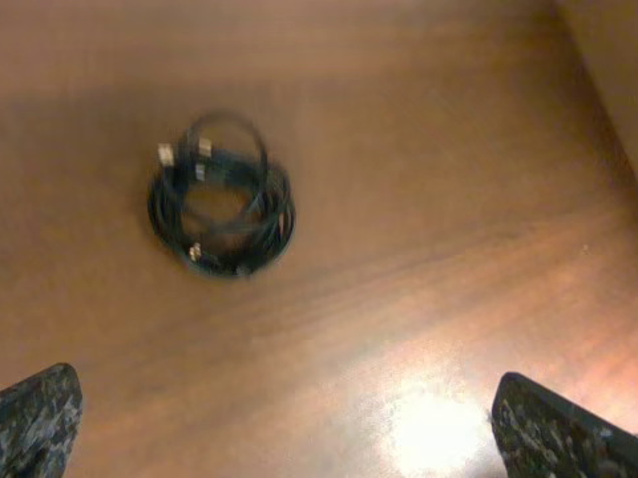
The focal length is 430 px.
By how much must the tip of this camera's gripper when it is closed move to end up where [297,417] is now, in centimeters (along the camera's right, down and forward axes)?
(-1.5, 13.6, 31.2)

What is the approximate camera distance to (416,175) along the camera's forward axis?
571mm

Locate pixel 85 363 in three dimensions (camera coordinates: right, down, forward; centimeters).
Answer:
(-18.6, 9.9, 33.3)

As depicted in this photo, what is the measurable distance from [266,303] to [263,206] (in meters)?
0.097

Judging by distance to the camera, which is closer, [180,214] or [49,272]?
[49,272]

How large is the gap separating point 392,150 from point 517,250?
241mm

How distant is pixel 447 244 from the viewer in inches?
22.25

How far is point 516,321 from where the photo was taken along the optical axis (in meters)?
0.592

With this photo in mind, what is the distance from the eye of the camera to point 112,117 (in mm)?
395

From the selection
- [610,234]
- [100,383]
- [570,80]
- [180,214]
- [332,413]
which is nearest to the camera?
[100,383]

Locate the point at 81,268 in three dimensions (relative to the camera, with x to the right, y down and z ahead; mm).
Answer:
(-198, 25, 349)

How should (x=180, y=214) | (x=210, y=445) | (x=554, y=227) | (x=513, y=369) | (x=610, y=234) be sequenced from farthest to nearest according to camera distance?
(x=610, y=234)
(x=554, y=227)
(x=513, y=369)
(x=180, y=214)
(x=210, y=445)

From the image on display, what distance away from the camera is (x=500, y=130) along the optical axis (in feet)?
2.266

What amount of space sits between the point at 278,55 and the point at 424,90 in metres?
0.230

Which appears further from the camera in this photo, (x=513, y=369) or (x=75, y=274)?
(x=513, y=369)

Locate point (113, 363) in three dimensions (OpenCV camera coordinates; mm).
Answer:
(-168, 102, 343)

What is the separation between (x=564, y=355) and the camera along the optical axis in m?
0.623

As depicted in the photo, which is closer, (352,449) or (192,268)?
(192,268)

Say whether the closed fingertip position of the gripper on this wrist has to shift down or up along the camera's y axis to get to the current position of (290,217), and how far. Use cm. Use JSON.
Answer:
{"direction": "up", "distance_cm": 5.6}

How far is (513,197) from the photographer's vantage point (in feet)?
2.169

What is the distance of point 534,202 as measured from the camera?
0.685 meters

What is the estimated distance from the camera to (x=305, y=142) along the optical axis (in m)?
0.498

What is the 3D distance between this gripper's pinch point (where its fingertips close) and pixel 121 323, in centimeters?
30.6

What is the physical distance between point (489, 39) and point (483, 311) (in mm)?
480

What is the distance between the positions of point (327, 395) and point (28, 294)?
282mm

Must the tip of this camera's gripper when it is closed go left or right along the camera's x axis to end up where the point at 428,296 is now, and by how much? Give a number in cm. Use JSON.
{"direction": "right", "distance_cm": 13.7}

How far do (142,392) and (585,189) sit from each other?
77.0 centimetres
